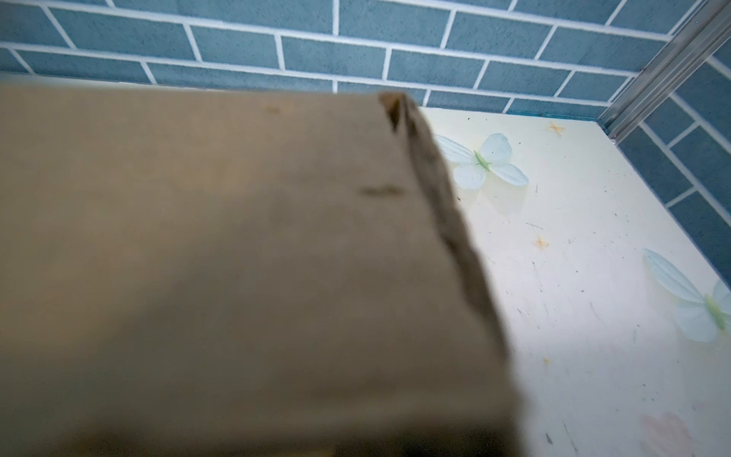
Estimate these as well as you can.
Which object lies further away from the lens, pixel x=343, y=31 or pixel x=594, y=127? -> pixel x=594, y=127
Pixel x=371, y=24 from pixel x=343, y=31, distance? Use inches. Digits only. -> 1.3
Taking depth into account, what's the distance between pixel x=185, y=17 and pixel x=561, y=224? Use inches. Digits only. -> 17.0
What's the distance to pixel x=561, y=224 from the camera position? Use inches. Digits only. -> 10.3
